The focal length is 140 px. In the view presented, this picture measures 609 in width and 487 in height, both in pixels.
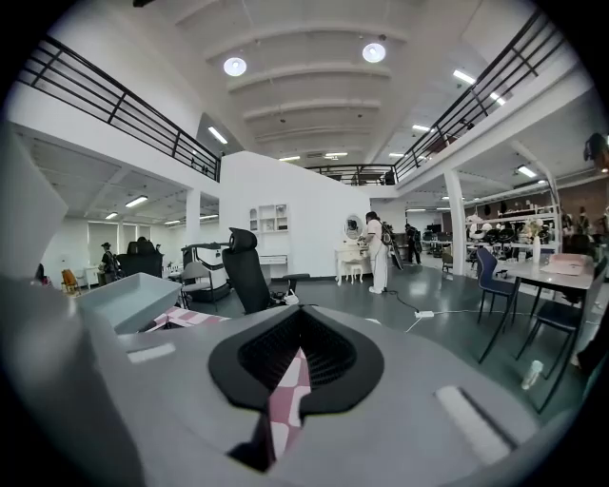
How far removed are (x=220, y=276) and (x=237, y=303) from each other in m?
0.700

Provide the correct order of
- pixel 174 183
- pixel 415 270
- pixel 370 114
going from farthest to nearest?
1. pixel 370 114
2. pixel 415 270
3. pixel 174 183

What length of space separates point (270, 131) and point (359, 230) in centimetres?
639.8

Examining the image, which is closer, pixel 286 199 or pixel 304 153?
pixel 286 199

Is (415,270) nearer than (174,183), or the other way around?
(174,183)

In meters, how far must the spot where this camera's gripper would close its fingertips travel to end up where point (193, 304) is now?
2.997

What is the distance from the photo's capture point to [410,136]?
16.992 feet

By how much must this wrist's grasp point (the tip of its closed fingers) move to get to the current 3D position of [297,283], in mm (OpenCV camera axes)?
(-130, 1032, 3286)

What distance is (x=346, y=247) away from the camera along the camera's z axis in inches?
124.02

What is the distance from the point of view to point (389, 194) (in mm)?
4707

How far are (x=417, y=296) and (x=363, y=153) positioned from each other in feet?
27.154

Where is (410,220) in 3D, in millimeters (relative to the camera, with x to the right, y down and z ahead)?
(5276, -935, 6065)

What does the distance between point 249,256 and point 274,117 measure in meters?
6.882

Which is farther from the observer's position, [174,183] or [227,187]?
[227,187]

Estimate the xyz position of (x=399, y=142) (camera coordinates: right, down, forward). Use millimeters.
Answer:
(4993, -5046, 5799)

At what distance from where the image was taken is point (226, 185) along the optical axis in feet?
12.051

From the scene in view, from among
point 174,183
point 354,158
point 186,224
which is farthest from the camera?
point 354,158

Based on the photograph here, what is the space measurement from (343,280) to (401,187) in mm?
3982

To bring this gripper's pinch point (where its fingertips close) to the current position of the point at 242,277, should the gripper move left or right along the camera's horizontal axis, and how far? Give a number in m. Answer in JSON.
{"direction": "left", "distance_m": 0.382}

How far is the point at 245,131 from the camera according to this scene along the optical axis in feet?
17.563

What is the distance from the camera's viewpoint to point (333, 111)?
489.8cm

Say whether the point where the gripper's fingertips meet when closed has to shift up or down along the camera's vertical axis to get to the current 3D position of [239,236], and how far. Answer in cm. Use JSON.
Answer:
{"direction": "up", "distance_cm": 7.2}

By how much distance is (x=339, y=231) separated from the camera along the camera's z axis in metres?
3.435

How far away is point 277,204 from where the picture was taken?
3.431 m

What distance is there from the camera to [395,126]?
4103mm

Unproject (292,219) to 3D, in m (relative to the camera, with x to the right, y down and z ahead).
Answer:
(-0.253, -0.488, 3.468)

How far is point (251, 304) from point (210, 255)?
6.738 feet
